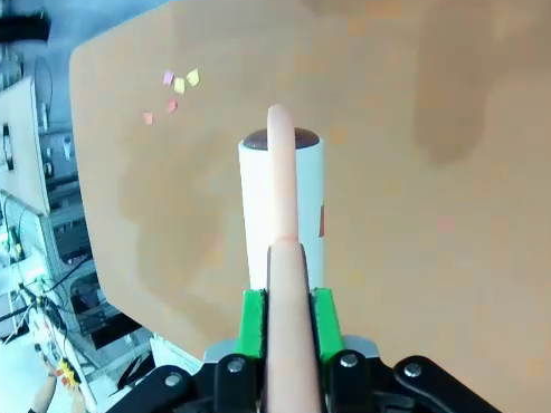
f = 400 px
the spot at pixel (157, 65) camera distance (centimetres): 55.7
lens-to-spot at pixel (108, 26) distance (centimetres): 214.0
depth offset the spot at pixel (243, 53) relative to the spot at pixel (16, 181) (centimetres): -135.2
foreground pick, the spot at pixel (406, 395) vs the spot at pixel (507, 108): spot at pixel (406, 395)
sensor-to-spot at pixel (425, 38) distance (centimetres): 31.2
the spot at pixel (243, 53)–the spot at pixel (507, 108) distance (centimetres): 29.5
